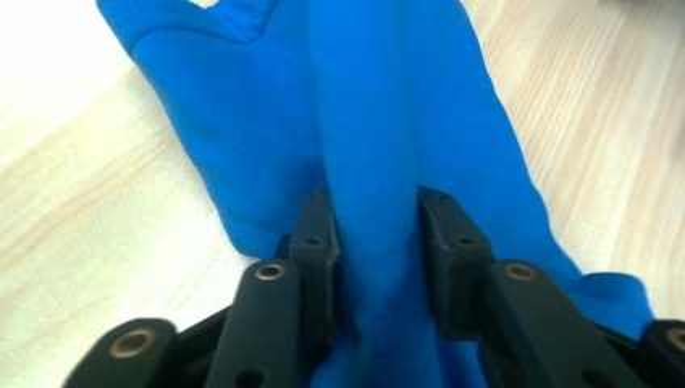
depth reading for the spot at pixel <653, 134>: 6 inches.
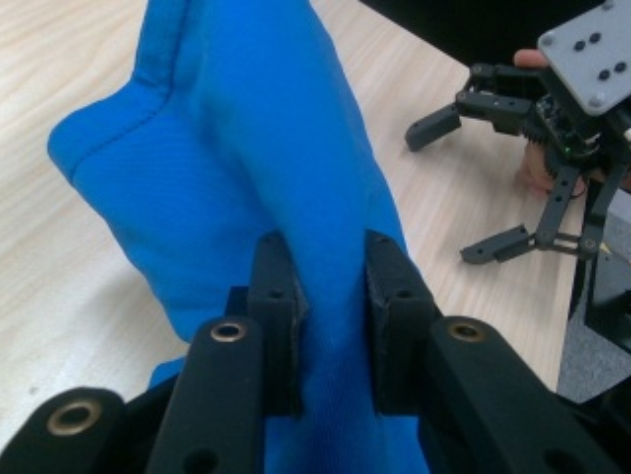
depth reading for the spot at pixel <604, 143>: 10 inches.
